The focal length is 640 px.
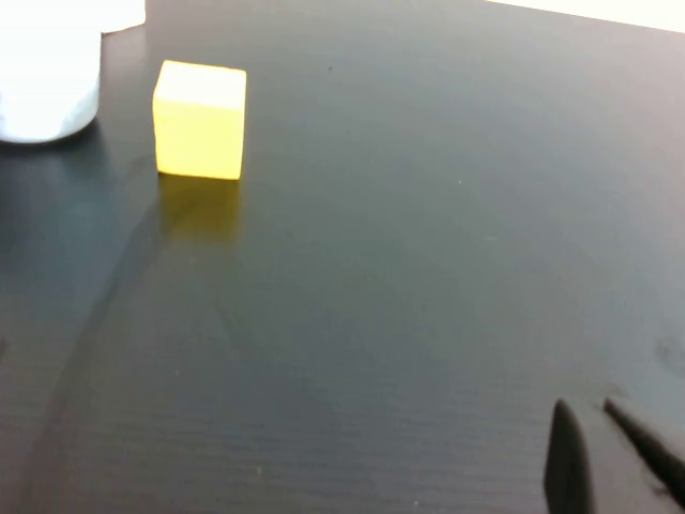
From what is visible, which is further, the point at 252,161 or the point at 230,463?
the point at 252,161

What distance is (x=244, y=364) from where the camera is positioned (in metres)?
0.189

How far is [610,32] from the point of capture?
448 millimetres

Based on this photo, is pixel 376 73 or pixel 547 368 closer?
pixel 547 368

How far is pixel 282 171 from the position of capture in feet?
0.875

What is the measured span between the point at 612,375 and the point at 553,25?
1.029ft

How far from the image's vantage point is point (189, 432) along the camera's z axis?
17.0 centimetres

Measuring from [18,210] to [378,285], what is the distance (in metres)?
0.127

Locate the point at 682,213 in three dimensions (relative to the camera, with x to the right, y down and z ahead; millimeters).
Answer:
(154, -23, 288)

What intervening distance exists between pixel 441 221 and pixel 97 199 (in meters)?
0.130

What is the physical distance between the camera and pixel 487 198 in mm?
273

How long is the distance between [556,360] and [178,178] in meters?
0.152

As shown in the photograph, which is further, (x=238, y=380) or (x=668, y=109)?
(x=668, y=109)

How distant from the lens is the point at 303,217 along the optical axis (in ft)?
0.805

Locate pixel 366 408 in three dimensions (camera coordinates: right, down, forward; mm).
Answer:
(9, 41, 184)

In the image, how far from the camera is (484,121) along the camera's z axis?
0.324 metres

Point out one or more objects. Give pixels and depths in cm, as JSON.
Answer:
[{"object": "pale cup", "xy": [48, 70], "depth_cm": 25.0}]

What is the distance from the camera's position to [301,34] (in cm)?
38.2
